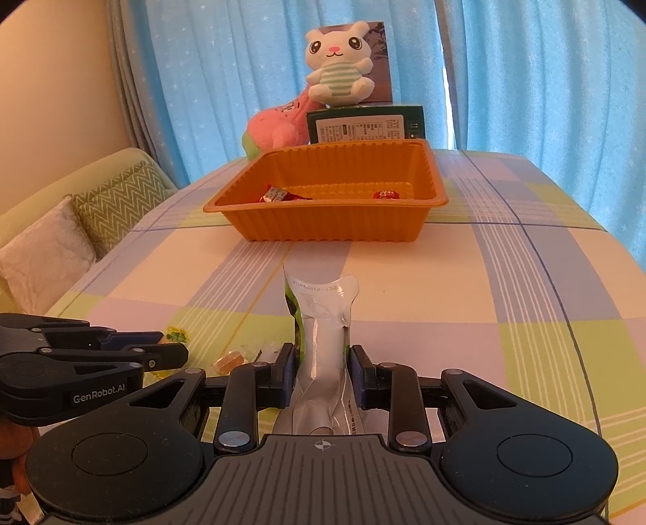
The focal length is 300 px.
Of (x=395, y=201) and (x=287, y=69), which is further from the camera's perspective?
(x=287, y=69)

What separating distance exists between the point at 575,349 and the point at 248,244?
369 mm

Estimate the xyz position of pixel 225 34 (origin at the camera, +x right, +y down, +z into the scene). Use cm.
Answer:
(-34.1, -86.4, 76.6)

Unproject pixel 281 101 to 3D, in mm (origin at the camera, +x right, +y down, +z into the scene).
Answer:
(-127, -558, 829)

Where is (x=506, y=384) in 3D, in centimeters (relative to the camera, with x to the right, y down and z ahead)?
(12.6, 7.2, 17.0)

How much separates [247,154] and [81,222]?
2.854 ft

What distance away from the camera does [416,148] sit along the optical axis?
0.41 metres

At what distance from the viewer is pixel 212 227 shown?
1.416 feet

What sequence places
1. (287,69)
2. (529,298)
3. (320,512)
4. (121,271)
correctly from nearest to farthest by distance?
(320,512) < (529,298) < (121,271) < (287,69)

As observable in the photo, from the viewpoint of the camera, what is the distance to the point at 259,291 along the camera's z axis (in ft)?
0.96

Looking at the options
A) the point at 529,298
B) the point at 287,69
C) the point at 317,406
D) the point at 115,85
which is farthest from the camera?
the point at 115,85

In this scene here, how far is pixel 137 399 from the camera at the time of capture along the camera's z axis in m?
0.07

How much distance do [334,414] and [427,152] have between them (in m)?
0.36

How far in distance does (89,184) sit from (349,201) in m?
1.22

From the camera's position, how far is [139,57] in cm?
94.6

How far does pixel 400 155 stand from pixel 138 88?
141.4 centimetres

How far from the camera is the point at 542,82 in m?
0.46

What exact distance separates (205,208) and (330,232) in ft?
0.48

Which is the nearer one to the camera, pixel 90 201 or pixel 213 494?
pixel 213 494

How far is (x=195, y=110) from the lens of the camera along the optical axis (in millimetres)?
1074

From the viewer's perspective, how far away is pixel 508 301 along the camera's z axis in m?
0.23

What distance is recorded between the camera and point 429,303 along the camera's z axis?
9.71 inches

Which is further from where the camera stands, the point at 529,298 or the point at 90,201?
the point at 90,201
